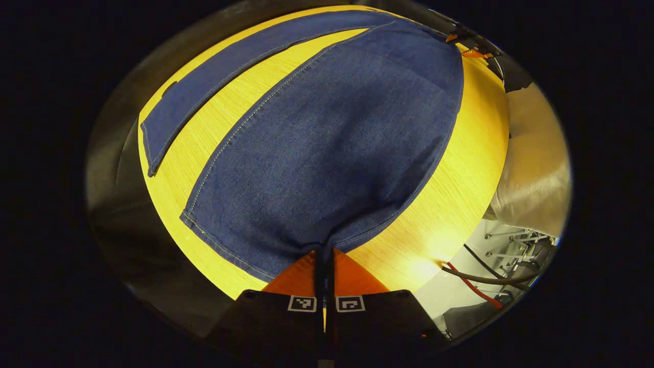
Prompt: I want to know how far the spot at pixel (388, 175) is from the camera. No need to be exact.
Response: 0.13 metres

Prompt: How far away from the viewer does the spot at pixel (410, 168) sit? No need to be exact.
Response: 0.13 metres

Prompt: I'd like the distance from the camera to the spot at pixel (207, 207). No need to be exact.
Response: 0.13 metres

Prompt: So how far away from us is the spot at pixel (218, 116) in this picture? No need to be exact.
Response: 0.14 metres

